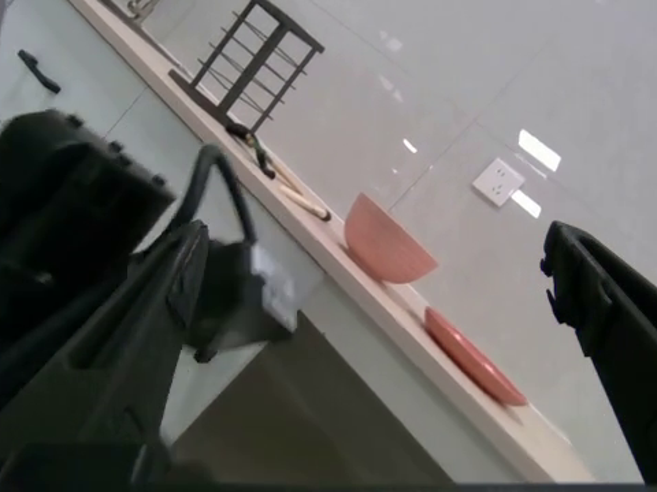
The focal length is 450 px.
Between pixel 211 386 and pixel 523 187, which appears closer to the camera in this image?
pixel 211 386

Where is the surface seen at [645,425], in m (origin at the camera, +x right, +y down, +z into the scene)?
(0.059, 0.033, 0.079)

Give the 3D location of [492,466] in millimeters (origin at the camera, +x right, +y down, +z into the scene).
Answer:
(147, 199, 392)

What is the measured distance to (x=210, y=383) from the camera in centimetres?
52.2

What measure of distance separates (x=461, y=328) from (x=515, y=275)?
0.168m

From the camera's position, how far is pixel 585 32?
0.963 m

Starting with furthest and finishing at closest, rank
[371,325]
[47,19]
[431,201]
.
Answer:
[431,201] → [47,19] → [371,325]

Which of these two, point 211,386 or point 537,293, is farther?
point 537,293

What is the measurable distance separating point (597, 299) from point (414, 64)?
1142 millimetres

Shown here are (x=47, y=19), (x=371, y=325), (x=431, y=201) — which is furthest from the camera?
(x=431, y=201)

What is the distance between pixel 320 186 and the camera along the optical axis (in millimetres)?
1184

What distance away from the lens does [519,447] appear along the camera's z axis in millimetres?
377

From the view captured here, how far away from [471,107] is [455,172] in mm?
164

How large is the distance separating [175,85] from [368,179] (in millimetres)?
574

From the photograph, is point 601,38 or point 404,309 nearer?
point 404,309

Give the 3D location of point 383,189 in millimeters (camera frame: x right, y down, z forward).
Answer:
(139, -141, 1113)

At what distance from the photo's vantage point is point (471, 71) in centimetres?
105.7

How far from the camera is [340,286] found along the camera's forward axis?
46.9cm

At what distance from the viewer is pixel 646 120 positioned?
894mm

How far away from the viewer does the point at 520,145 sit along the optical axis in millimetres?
992

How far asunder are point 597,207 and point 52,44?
1079 millimetres

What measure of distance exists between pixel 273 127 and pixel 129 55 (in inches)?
24.09

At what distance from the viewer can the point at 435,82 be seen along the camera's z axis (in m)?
1.091
